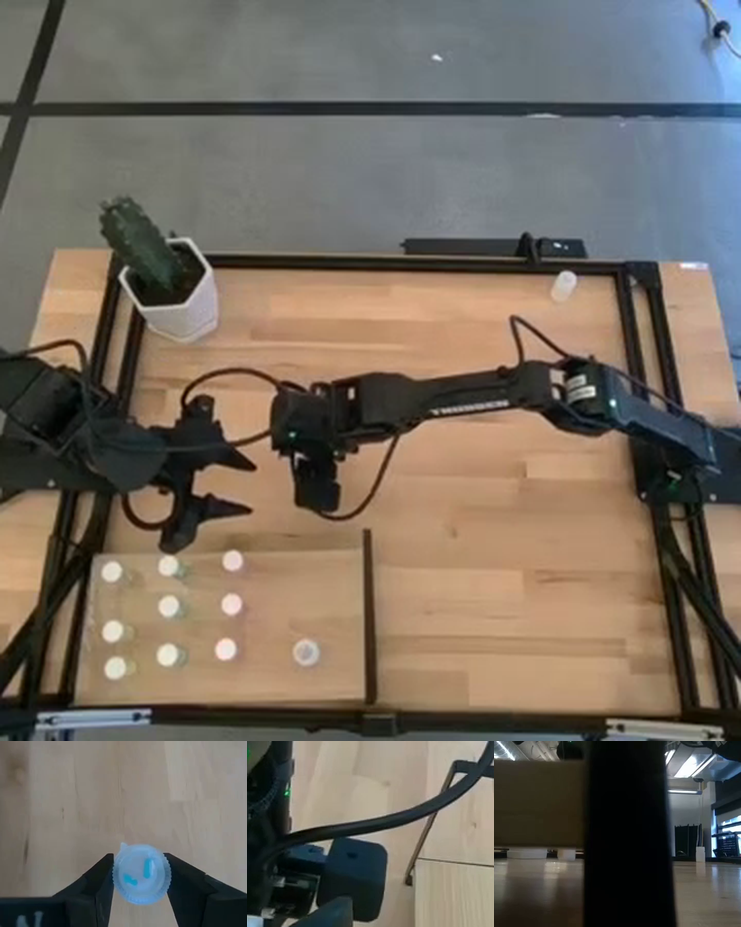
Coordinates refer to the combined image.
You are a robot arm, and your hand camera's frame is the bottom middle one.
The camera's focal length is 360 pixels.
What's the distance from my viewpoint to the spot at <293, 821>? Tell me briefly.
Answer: The spot at <293, 821> sits about 42 cm away.
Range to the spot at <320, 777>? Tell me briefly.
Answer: Somewhere near 46 cm.
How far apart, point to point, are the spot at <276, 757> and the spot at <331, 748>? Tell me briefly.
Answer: It's about 30 cm.
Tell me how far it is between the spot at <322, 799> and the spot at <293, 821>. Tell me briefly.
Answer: Straight line: 5 cm.
